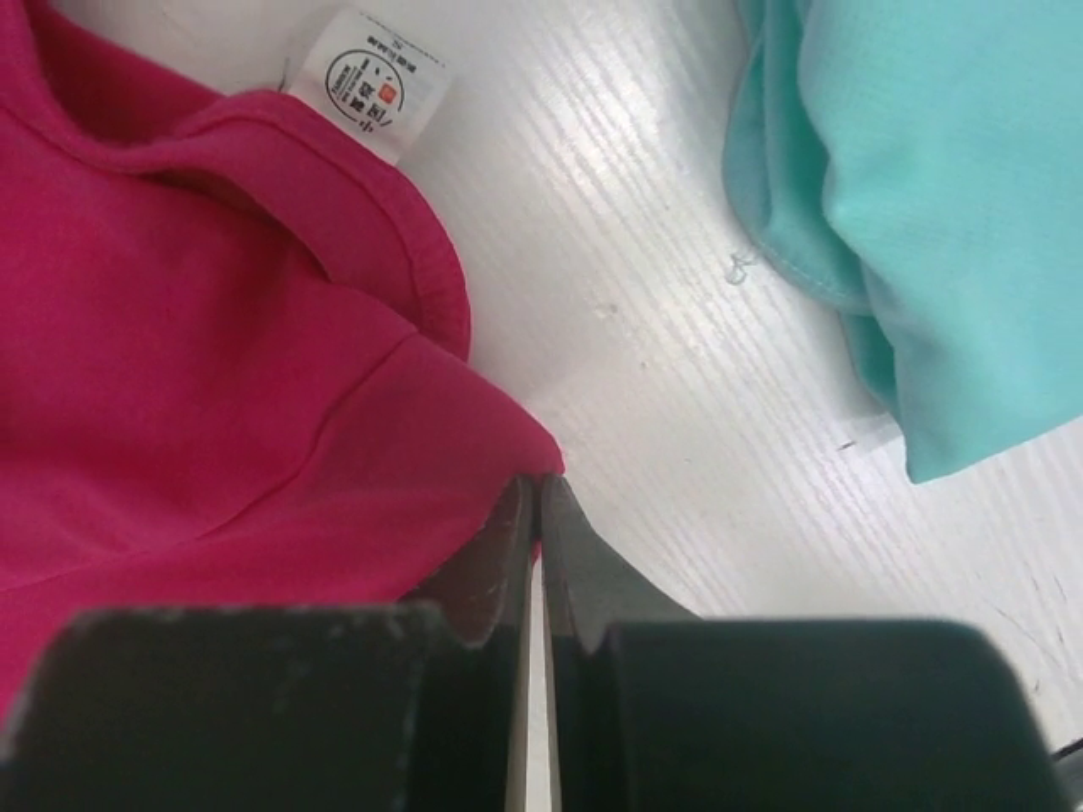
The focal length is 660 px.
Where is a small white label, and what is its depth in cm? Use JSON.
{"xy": [366, 76], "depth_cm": 14.2}
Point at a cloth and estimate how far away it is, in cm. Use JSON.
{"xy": [904, 161], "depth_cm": 11.7}
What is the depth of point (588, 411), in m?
0.179
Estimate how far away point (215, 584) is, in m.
0.157
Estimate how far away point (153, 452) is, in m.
0.155
